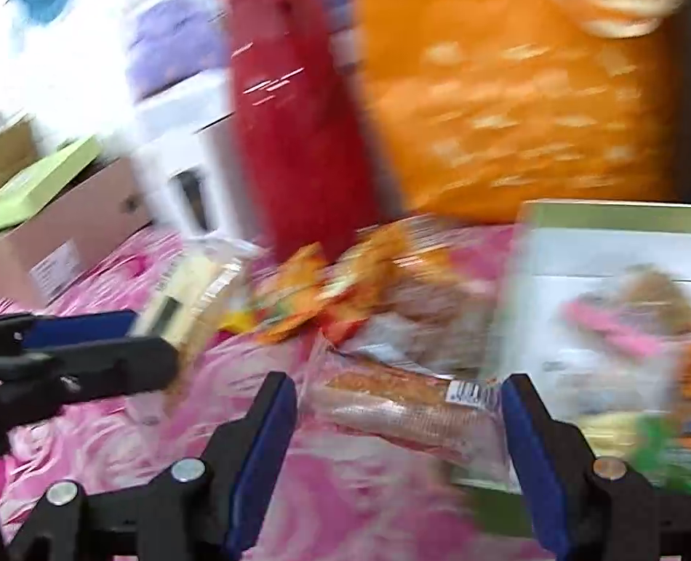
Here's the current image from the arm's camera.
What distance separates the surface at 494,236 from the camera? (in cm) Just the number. 38.1
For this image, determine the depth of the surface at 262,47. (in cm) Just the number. 35.8
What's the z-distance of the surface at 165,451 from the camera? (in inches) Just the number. 11.2
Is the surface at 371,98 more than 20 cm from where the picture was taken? Yep
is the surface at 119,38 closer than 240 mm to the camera Nope
